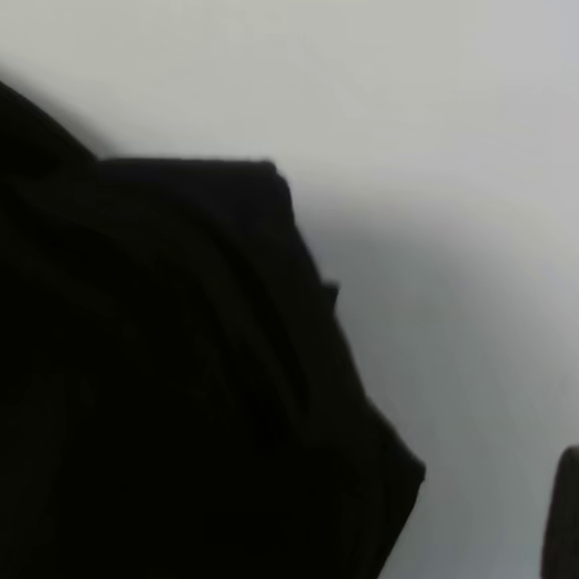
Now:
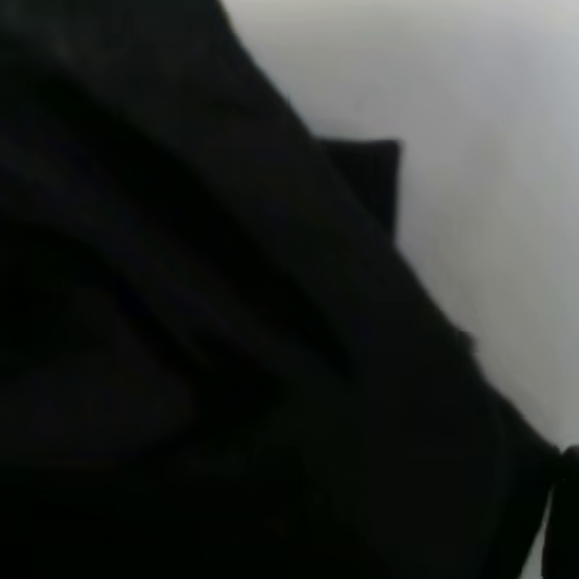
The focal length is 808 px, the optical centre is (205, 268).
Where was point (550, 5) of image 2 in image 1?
[410, 213]
